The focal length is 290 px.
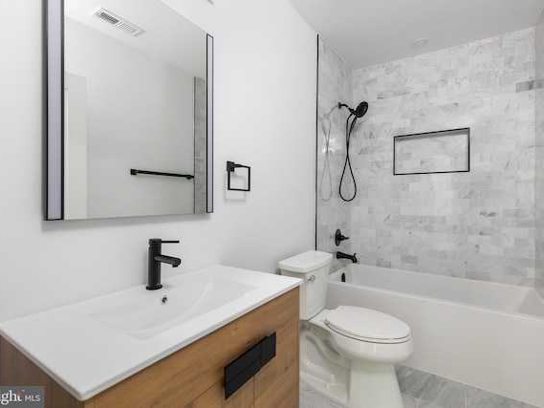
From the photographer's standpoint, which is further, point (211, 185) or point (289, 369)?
point (211, 185)

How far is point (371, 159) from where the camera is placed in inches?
110

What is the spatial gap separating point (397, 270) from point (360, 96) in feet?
5.71

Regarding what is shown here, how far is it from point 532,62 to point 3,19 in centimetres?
306

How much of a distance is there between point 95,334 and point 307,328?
60.1 inches

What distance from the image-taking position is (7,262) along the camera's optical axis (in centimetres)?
82

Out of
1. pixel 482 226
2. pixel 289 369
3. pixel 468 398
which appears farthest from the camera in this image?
pixel 482 226

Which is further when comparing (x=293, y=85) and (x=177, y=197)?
(x=293, y=85)

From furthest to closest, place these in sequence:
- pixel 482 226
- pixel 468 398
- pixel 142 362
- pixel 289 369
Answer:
pixel 482 226 → pixel 468 398 → pixel 289 369 → pixel 142 362

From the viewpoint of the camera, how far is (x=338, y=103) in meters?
2.65

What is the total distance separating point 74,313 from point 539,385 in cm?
230

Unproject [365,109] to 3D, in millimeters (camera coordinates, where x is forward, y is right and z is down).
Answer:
(2719, 898, -903)

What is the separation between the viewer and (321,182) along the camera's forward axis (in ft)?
7.89

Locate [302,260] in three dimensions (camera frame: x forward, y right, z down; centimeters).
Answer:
(182, 20, 36)

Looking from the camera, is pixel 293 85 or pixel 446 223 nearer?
pixel 293 85

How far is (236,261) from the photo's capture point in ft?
5.10

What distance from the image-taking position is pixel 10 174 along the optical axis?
0.82m

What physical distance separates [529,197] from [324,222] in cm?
156

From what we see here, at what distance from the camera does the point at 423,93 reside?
8.34ft

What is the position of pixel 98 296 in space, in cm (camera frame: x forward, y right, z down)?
(100, -58, 31)

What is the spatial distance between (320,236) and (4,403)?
1961 millimetres

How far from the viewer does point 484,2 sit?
187cm

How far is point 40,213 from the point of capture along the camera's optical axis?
2.89 ft
